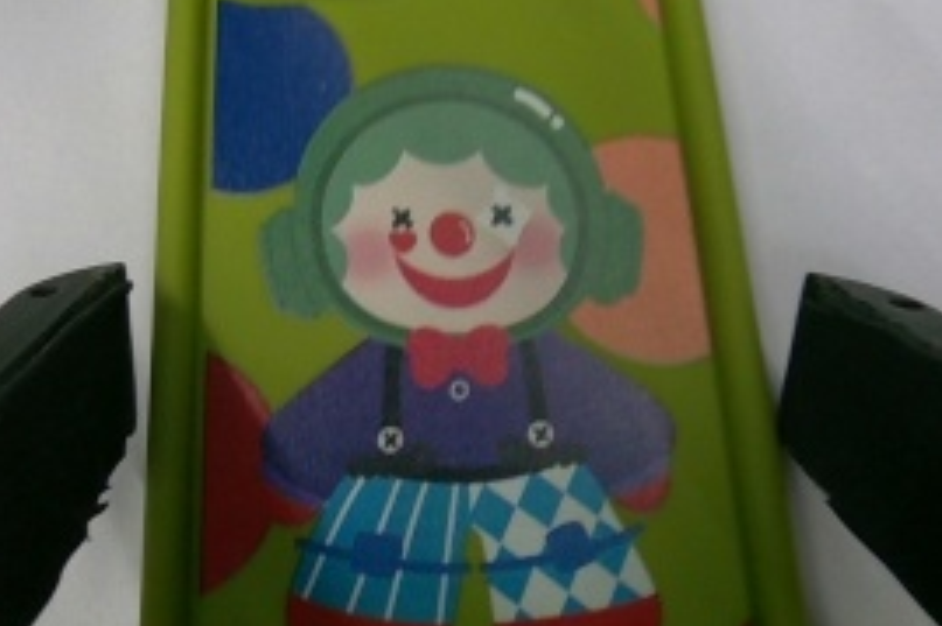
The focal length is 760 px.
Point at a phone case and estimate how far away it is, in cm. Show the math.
Location: (467, 480)
Opposite edges: (159, 244), (740, 244)
Size in pixels = 740 - 159 = 581 px
Real size ~ 7.3 cm
Distance from the camera = focal length * real size / size in pixels = 760 * 7.3 / 581 = 9.5 cm
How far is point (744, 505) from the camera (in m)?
0.088
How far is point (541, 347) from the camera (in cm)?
9.3
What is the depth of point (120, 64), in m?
0.118
